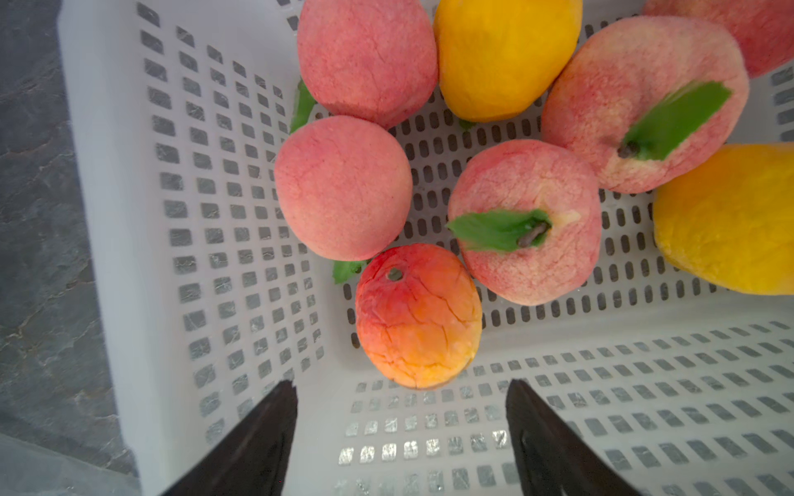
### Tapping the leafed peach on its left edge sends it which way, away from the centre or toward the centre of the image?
away from the centre

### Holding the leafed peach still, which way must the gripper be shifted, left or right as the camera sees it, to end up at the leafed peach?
right

